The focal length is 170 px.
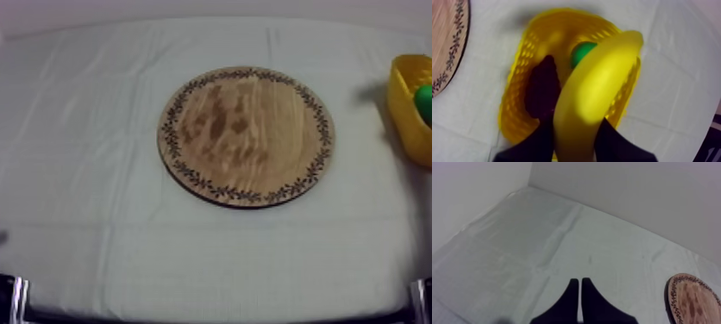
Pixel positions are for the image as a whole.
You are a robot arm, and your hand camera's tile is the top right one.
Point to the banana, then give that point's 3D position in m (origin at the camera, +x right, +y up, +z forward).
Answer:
(599, 95), at (0.010, -0.007, 0.090)

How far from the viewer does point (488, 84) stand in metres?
0.29

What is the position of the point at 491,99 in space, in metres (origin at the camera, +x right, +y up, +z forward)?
(-0.174, -0.035, 0.291)

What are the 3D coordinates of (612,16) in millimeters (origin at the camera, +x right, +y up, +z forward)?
(65, 135, 325)

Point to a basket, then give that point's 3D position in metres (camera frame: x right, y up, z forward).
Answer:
[520, 82], at (-0.098, -0.001, 0.257)

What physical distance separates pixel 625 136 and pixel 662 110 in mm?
127

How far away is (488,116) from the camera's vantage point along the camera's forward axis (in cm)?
29.4

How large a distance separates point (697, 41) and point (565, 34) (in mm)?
397

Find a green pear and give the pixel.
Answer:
(582, 52)

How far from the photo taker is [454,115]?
272mm

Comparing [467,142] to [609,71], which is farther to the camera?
[467,142]

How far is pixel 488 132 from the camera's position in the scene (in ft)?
0.98

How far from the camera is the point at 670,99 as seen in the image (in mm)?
407

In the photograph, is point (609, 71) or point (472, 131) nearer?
point (609, 71)

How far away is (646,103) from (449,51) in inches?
17.77

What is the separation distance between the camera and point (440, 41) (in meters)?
0.24

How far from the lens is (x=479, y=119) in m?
0.29

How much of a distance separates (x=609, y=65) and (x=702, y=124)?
60.4 cm

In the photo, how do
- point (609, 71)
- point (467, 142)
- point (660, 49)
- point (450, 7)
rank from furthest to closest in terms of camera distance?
point (660, 49) → point (467, 142) → point (450, 7) → point (609, 71)

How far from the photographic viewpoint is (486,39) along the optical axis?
10.64 inches
